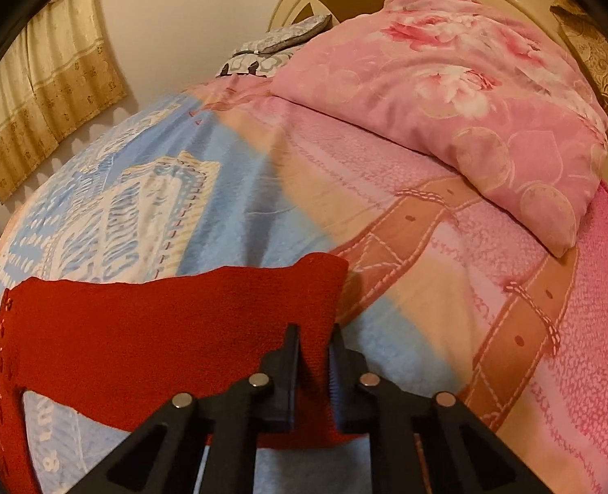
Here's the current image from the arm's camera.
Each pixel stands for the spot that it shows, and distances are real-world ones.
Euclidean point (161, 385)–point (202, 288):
63 mm
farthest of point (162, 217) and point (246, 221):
point (162, 217)
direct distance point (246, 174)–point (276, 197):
54 mm
